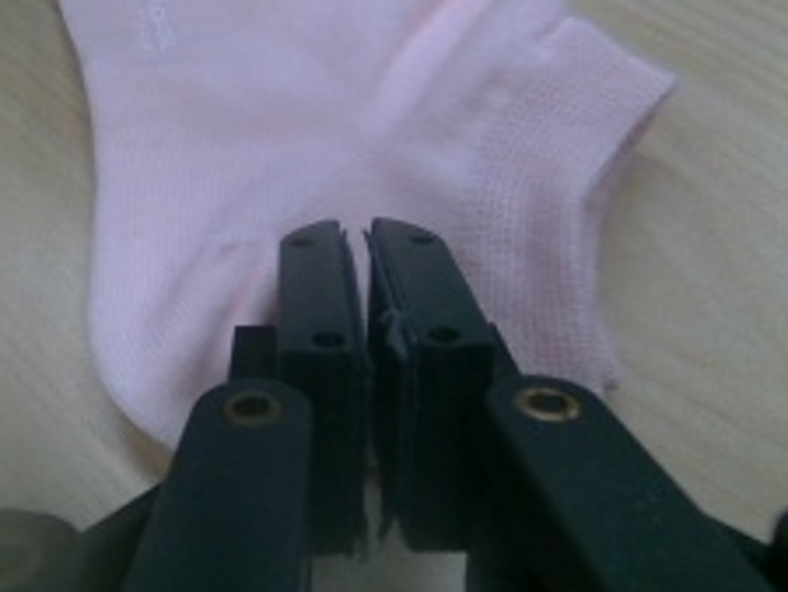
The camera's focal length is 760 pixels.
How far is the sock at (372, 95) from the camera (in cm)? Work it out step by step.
Physical size: about 8.6 cm
Endpoints: (97, 132), (639, 61)
Size in the image = sqrt((639 - 97)^2 + (132 - 61)^2) = 547 px
Depth = focal length * physical size / size in the image = 760 * 8.6 / 547 = 11.9 cm
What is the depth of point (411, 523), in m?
0.073
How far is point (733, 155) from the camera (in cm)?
13.5
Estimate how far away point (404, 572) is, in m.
0.099
